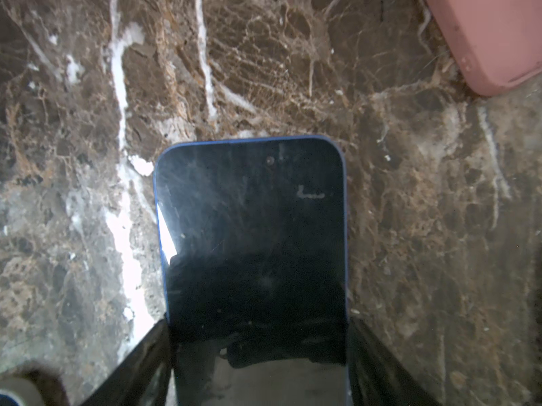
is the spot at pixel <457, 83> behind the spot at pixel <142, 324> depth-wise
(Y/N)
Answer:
Y
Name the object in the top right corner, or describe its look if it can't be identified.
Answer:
A pink object with a rounded corner
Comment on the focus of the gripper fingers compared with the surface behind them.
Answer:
The gripper fingers look blurry, while the patterned surface is sharper.
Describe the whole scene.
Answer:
A dark-screened phone with a blue edge lies on a brown marble-patterned surface with white veins, between two dark gripper fingers at the bottom. A pink object with a rounded corner is partly visible at the top right, and part of a round object shows at the bottom left.
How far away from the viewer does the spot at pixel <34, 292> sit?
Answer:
9.8 cm
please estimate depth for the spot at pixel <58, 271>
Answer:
10.0 cm
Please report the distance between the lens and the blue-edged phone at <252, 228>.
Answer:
8.4 cm
